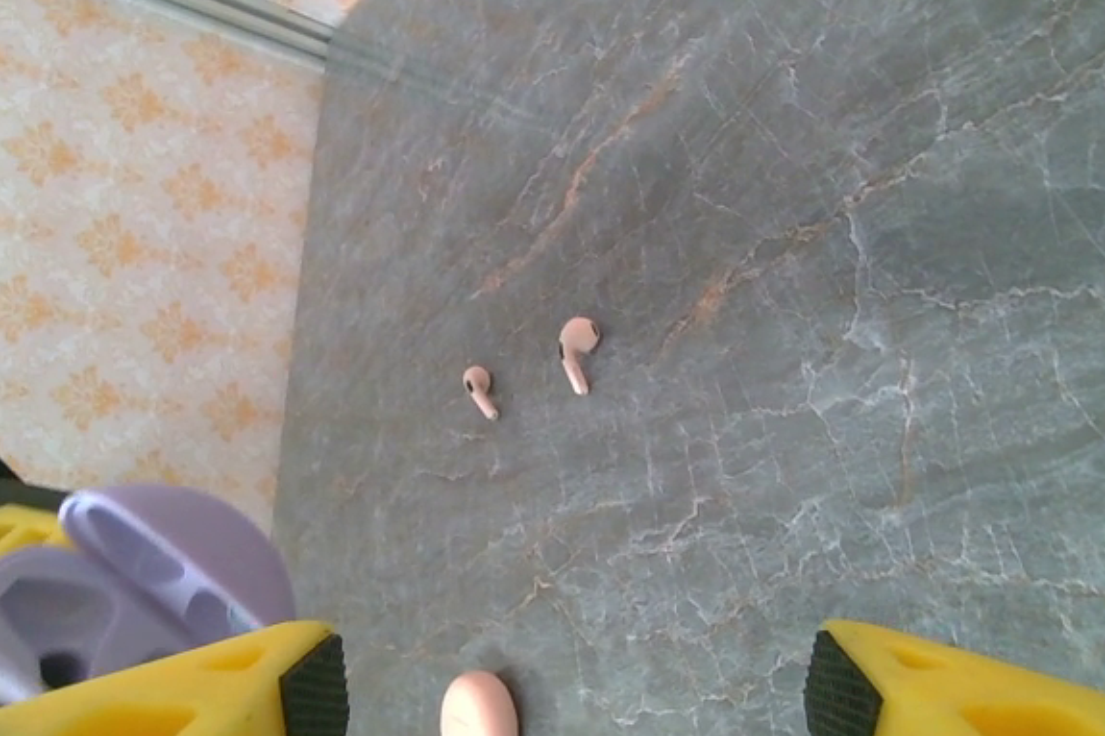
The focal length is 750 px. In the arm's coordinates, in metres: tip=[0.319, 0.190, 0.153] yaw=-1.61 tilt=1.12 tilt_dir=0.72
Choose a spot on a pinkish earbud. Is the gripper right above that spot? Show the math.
Pinkish earbud: pixel (579, 335)
Going straight down, the gripper lands at: (1067, 616)
Error right in the image ~ -0.167 m
Error up in the image ~ 0.109 m
Image right, in the arm's axes = (cos(yaw), sin(yaw)) = (cos(-1.61), sin(-1.61)) = (-0.039, -0.999)
Image up, in the arm's axes = (-sin(yaw), cos(yaw)) = (0.999, -0.039)
Move = error right * image right + error up * image up = -0.167 * (-0.039, -0.999) + 0.109 * (0.999, -0.039) = (0.115, 0.163) m
New position = tip + move = (0.319, 0.190) + (0.115, 0.163) = (0.434, 0.353) m
Length of the move = sqrt(0.115**2 + 0.163**2) = 0.199 m
Lined up (within 0.02 m)? 0.199 >= 0.02, so no
